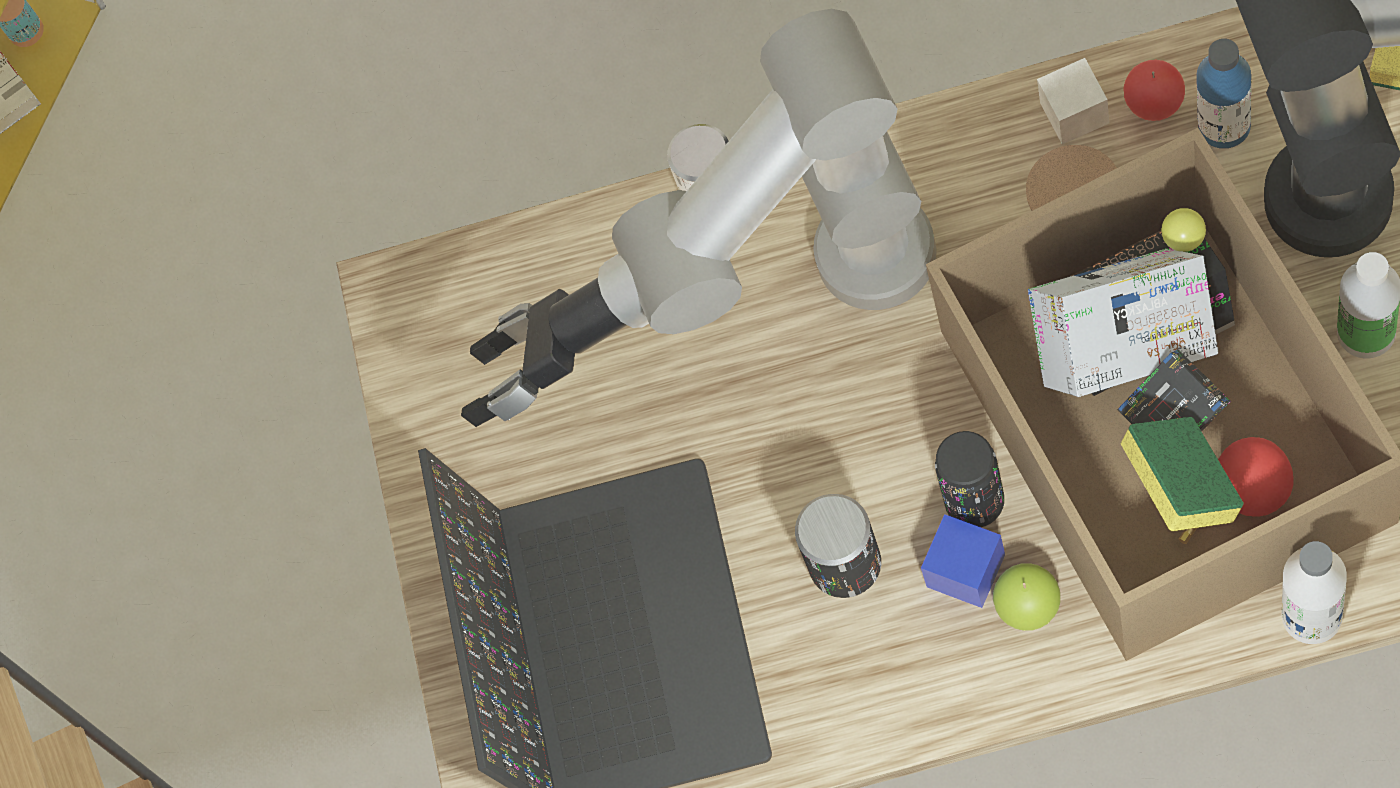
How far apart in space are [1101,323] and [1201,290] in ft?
0.374

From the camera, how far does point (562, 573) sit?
3.094 m

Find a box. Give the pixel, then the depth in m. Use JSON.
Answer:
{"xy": [1175, 394], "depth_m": 2.930}

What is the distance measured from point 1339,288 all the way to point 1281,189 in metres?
0.117

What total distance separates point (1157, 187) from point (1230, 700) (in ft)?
3.417

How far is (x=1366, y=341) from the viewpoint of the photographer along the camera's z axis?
118.60 inches

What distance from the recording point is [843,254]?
312.5cm

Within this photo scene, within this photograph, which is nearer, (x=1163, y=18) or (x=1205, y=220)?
(x=1205, y=220)

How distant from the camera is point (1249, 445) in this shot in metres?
2.953

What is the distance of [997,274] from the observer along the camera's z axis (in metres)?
3.053

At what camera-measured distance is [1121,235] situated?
122.26 inches

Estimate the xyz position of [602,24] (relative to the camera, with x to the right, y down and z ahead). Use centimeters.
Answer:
(-14.1, -53.3, 439.0)

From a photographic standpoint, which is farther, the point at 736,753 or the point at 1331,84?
the point at 736,753

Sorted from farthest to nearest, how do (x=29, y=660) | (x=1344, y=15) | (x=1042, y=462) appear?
(x=29, y=660) > (x=1042, y=462) > (x=1344, y=15)

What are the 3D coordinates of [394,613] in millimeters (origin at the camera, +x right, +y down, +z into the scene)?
(-411, 296, 4101)

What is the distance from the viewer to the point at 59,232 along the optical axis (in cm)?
440.8

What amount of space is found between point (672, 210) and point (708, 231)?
0.053 meters

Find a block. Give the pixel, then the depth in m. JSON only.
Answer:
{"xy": [1073, 101], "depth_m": 3.152}

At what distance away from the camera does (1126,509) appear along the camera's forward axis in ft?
9.946
